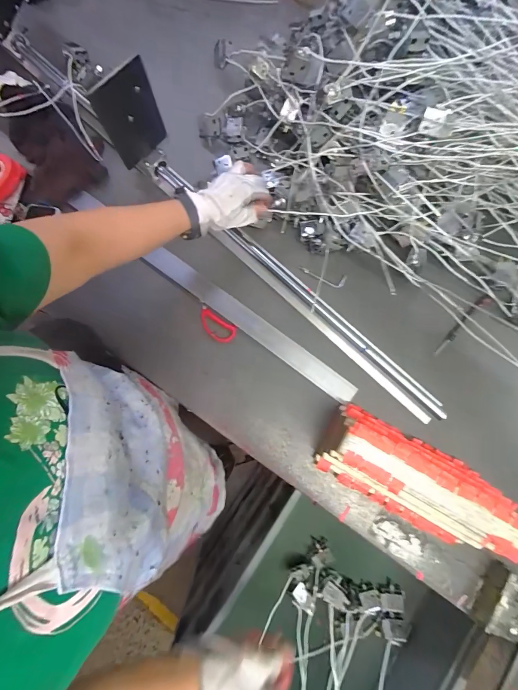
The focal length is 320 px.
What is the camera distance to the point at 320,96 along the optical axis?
43.4 cm

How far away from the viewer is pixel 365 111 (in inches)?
18.43

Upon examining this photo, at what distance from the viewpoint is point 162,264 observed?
0.570 meters

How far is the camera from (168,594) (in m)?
1.145

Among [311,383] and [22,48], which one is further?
[22,48]

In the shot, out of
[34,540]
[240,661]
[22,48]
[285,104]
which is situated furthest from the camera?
[22,48]

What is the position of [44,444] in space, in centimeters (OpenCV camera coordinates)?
(-15.6, 7.2, 23.2)

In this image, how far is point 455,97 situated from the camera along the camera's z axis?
456mm

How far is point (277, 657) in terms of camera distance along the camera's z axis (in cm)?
39.2

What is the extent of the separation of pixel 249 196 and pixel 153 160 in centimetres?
23.0

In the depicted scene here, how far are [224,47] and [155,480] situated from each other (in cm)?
76.9

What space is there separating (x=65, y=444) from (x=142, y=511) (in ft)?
0.371

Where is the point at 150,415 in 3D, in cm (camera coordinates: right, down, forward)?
(-14.4, 9.2, 42.4)

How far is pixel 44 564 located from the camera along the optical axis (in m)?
0.210

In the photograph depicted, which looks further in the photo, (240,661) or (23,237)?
(240,661)

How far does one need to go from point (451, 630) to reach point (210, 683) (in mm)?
639

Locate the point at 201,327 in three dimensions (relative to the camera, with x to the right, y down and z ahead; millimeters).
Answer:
(-103, -33, 565)

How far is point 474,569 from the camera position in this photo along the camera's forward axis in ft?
1.706

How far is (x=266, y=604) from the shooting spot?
70.3 cm

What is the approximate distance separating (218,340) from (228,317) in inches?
1.78

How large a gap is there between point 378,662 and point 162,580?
77.4 centimetres

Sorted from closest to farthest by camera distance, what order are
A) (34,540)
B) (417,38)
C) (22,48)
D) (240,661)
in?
(34,540), (240,661), (417,38), (22,48)

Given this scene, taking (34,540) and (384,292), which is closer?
(34,540)
